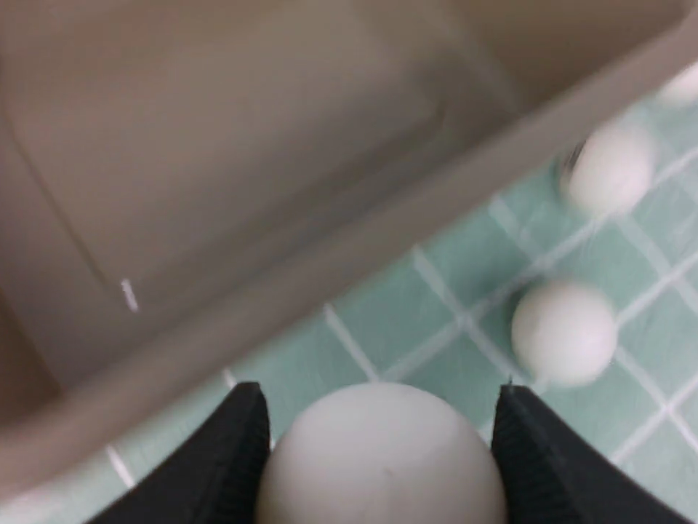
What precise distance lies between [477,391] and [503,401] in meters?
0.161

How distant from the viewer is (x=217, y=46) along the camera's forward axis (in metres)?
0.303

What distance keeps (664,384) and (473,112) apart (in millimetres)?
149

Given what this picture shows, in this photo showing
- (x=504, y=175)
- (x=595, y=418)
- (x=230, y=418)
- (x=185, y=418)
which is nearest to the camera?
(x=230, y=418)

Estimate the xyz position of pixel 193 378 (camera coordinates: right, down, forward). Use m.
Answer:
(-0.038, 0.029, 0.162)

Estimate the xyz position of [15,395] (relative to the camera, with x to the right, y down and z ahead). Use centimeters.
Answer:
(-9.7, 3.9, 19.4)

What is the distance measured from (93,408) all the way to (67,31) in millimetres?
201

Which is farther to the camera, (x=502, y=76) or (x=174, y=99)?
(x=502, y=76)

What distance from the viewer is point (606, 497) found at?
0.079 m

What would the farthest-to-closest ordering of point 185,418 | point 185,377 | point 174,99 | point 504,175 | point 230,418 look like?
point 174,99, point 185,418, point 504,175, point 185,377, point 230,418

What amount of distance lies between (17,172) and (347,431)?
0.716 ft

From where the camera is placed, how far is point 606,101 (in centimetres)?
21.1

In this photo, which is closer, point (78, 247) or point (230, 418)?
point (230, 418)

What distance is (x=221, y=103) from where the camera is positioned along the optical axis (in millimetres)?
293

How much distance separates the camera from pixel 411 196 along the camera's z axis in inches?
7.40

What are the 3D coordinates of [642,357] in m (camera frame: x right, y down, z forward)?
(0.128, 0.042, 0.283)

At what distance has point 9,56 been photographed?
0.927 feet

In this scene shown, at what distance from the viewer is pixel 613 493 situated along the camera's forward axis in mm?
80

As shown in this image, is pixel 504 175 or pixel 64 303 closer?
pixel 504 175

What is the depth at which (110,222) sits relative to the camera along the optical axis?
26.5cm

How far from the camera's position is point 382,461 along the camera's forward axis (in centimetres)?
9.7

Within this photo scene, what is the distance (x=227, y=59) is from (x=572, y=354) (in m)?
0.196

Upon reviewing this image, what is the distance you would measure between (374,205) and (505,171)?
97 millimetres
